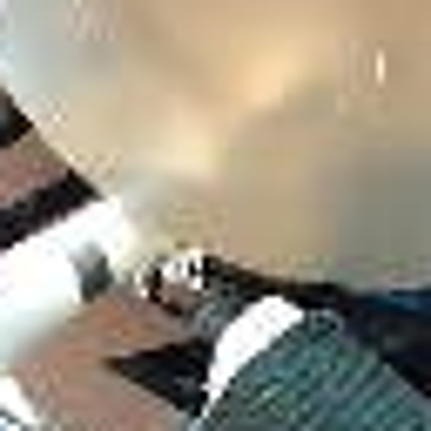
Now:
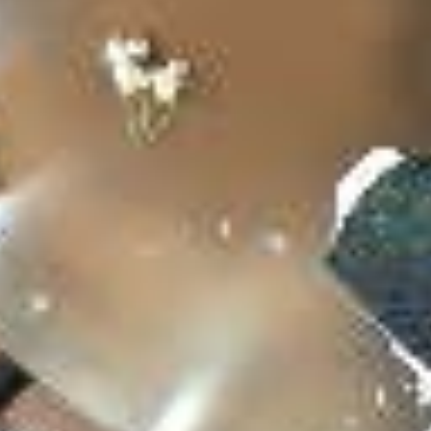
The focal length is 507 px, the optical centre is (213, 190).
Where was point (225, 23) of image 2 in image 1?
out of view
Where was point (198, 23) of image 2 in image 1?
out of view
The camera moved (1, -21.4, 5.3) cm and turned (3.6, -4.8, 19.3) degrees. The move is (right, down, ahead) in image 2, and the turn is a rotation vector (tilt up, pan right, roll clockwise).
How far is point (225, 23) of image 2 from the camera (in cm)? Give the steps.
Match in image 1: out of view, so can't triangulate
Depth by eye ≈ 18.8 cm
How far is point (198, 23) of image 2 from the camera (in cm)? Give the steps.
Match in image 1: out of view, so can't triangulate
Depth by eye ≈ 19.4 cm
